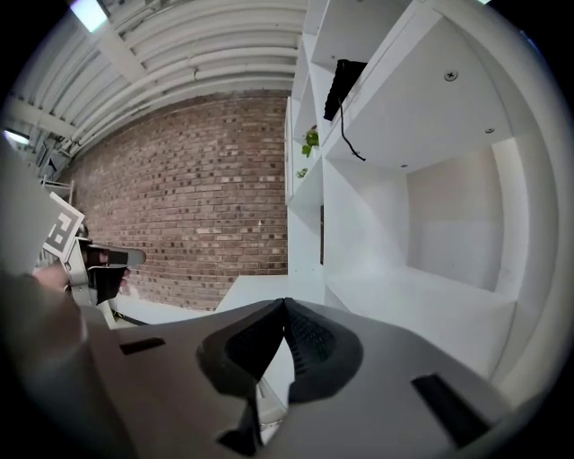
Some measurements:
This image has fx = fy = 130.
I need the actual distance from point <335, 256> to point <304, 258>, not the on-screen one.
72.0 centimetres

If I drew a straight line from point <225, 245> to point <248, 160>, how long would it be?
71.1 centimetres

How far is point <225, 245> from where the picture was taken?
103.1 centimetres

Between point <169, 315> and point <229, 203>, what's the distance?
127.6 centimetres

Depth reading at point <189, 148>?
94.3 centimetres

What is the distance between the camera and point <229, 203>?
101.5 centimetres

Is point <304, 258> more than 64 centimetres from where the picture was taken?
yes

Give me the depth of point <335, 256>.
24.7 centimetres

